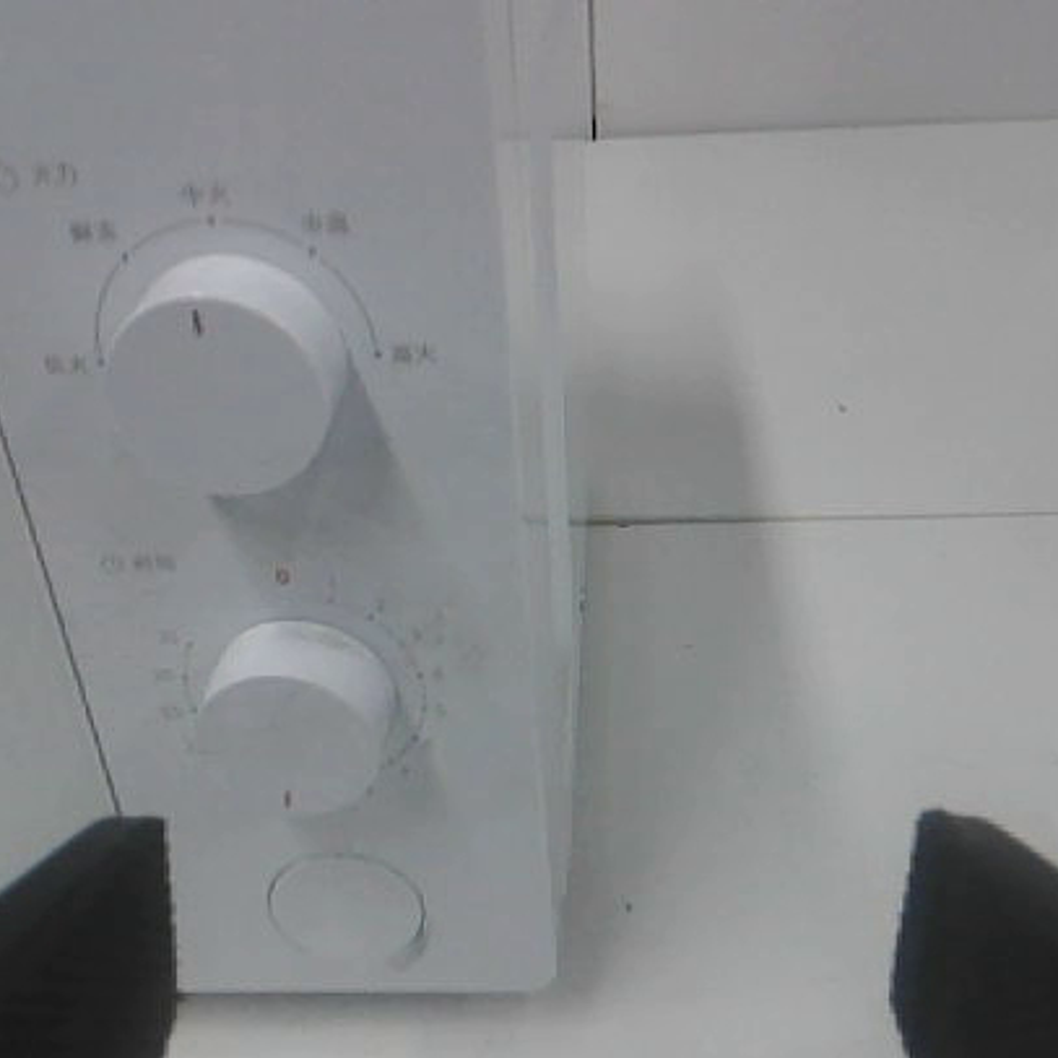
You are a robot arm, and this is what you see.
What's the grasp width for the round button at <344, 905>, in mm? Number only.
=> 36
